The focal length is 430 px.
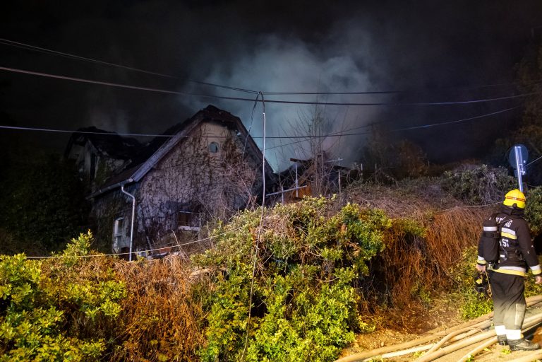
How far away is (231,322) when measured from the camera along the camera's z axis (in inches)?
217

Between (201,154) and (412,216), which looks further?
(201,154)

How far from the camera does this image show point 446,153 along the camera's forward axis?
27625 millimetres

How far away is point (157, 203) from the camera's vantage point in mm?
18172

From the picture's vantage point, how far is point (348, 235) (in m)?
7.05

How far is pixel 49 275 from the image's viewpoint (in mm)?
4902

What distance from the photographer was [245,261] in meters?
6.25

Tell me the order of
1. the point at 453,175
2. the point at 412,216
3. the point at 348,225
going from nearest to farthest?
the point at 348,225, the point at 412,216, the point at 453,175

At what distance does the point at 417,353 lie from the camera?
586cm

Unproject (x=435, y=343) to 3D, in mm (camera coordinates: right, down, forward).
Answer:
(2374, 2344, 6227)

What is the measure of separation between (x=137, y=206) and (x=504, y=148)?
17915mm

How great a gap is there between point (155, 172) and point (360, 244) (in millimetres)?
12829

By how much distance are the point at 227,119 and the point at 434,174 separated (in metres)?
10.9

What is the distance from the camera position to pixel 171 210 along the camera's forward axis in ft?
60.6

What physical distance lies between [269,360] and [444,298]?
16.0 feet

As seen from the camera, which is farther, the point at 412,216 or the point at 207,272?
the point at 412,216

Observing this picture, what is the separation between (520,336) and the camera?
5434 millimetres

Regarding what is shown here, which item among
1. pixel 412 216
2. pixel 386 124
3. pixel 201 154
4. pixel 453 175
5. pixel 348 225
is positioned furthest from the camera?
pixel 386 124

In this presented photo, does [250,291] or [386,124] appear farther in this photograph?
[386,124]

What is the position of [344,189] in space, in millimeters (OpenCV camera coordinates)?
(1943, 214, 11336)

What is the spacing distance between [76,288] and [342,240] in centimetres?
403

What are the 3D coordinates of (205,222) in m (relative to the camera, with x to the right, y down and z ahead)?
(-2.47, 1.54, 16.08)

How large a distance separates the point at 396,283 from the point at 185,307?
14.9ft
